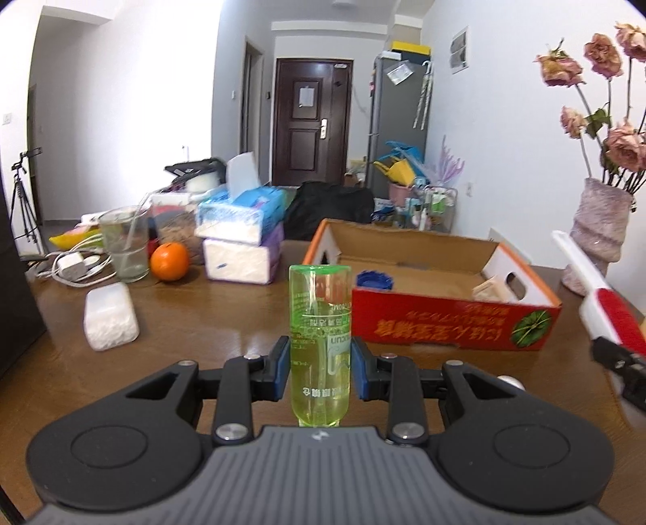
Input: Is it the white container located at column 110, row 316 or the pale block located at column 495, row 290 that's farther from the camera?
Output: the pale block
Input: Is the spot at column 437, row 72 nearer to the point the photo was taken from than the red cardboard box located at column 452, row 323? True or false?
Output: false
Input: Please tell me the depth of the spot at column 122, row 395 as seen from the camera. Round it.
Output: 7 cm
